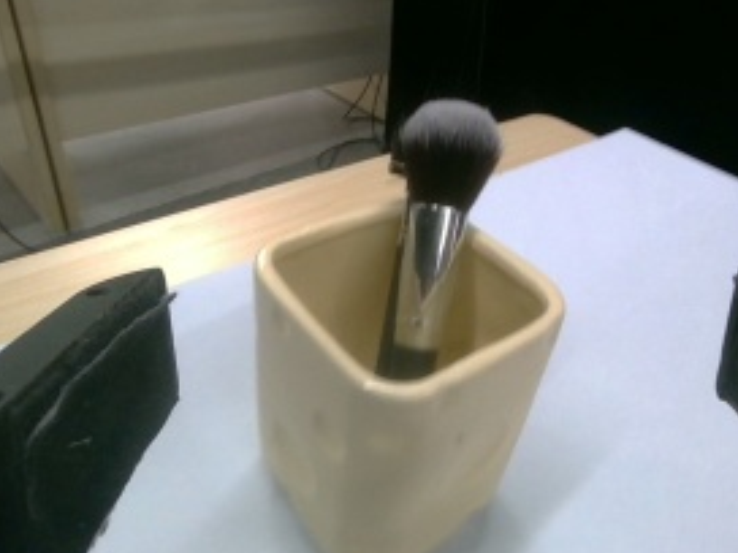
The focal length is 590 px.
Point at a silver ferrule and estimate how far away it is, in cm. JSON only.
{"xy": [435, 220], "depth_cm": 20.5}
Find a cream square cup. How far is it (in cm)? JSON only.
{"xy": [386, 451], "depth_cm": 16.3}
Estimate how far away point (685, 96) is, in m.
1.014
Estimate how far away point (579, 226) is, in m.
0.438
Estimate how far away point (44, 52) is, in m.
1.200
